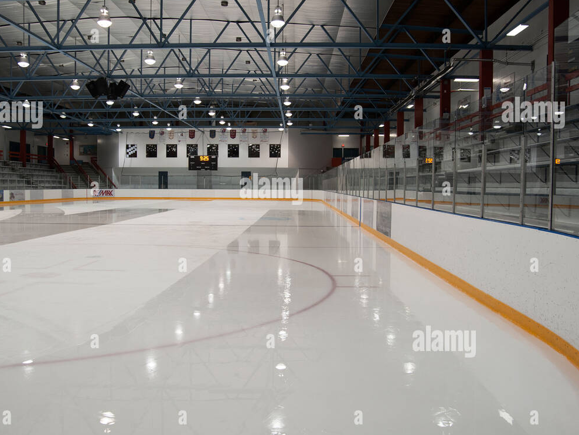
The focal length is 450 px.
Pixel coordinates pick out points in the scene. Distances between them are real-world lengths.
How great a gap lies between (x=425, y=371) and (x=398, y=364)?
213 mm

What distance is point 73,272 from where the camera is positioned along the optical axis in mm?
7153

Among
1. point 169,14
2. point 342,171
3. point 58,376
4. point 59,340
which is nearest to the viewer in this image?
point 58,376

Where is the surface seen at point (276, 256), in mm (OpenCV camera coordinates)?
(-264, 785, 9170)

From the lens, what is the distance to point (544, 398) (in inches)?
122

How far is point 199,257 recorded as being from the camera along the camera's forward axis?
8.88 meters

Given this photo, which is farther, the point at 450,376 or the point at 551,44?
the point at 551,44

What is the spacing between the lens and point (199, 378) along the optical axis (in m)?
3.26

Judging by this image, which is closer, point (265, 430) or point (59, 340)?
point (265, 430)

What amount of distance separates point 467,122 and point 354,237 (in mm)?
5445

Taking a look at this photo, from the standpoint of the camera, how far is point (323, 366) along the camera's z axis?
356 centimetres

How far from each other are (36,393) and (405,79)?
23.5 m

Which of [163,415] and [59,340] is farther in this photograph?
[59,340]

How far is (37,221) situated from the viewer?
16.7 m

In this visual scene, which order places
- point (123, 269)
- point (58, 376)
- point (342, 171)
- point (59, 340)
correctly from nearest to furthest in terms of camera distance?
point (58, 376) → point (59, 340) → point (123, 269) → point (342, 171)

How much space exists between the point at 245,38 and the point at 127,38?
5.44 meters

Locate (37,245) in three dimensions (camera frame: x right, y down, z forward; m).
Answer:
(-5.90, 0.64, 10.33)

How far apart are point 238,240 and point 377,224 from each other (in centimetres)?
411

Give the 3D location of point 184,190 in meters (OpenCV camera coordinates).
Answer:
(-9.62, -2.46, 40.82)

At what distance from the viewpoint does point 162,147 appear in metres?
43.9

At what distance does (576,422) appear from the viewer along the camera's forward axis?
279cm

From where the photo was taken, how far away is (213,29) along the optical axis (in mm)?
18977

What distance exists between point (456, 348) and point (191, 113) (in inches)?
1524
